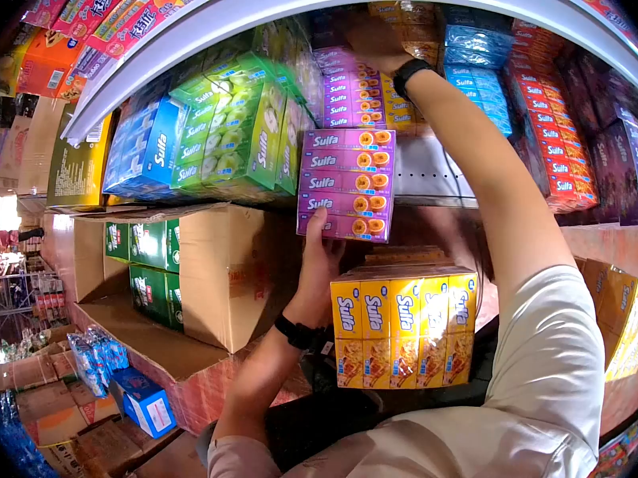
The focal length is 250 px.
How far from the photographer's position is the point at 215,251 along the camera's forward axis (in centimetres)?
34.9

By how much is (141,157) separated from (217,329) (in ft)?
0.923

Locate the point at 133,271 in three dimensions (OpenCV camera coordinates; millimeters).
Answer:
(-438, 74, 451)

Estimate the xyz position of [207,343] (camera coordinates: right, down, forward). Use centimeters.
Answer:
(-19.1, 17.7, 36.1)

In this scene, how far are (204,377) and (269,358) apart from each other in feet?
2.613

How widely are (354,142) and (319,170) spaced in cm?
6.3

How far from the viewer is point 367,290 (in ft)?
0.775

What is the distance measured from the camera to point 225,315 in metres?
0.341

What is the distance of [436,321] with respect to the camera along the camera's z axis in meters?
0.214

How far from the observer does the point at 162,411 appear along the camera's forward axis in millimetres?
859

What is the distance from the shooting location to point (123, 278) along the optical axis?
46.1 centimetres

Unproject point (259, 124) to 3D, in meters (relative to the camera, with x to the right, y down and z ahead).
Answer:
(-0.067, -0.130, 0.248)

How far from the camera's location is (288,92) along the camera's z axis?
30.5 centimetres

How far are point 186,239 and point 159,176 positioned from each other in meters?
0.149

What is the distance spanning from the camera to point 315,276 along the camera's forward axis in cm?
33.8

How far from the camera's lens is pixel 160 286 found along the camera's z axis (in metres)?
0.426

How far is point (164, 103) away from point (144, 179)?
107 millimetres
